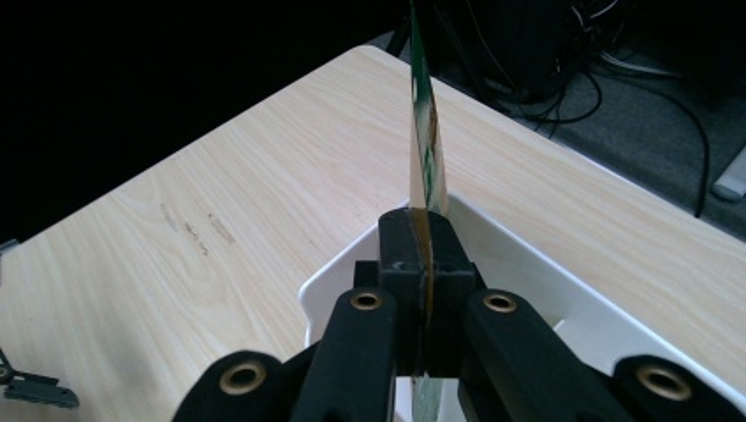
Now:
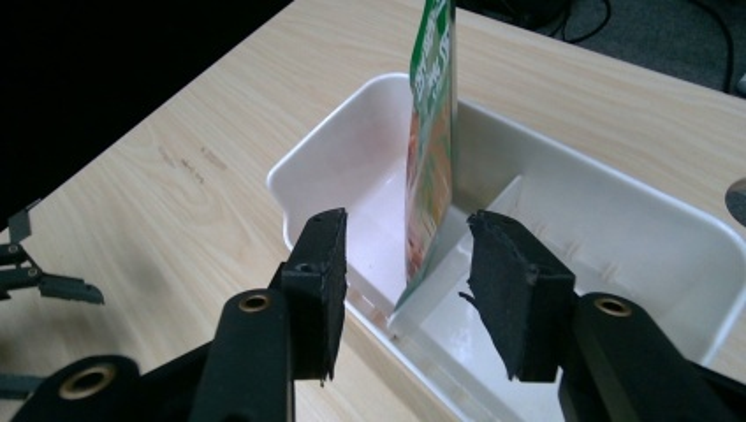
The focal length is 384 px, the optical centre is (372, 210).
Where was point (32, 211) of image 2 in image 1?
[6, 256]
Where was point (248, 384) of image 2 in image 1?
on the gripper
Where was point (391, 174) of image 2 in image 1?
hidden
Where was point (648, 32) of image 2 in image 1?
[634, 123]
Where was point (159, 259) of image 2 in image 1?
[147, 340]
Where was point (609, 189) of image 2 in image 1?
hidden
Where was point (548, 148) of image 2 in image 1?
[605, 316]
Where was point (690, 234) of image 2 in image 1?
out of view
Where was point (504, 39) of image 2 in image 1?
[533, 148]
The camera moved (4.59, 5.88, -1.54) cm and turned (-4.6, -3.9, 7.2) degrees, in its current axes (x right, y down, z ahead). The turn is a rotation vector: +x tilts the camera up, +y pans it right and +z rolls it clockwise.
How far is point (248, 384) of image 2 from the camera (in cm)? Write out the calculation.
Same point in image 1: it moves with the camera, so can't triangulate
Depth by eye ≈ 5.0 cm
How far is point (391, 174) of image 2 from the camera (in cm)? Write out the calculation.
Same point in image 1: hidden, so can't triangulate
Depth by eye ≈ 33.7 cm
